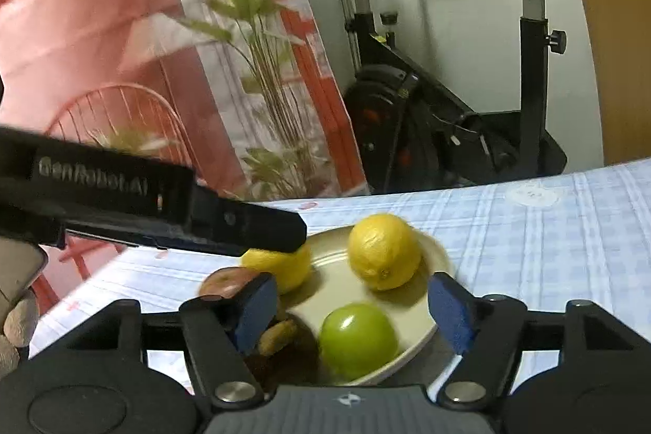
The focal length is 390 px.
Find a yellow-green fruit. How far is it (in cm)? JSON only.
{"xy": [382, 247], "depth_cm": 26.5}
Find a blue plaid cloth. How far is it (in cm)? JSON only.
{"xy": [606, 243], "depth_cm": 24.7}
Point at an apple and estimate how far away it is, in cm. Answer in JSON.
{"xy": [225, 282], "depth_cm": 25.6}
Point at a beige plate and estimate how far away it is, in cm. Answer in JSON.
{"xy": [333, 285], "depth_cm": 31.4}
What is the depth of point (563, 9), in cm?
90.2
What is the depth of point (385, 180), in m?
1.357
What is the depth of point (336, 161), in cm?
122.7
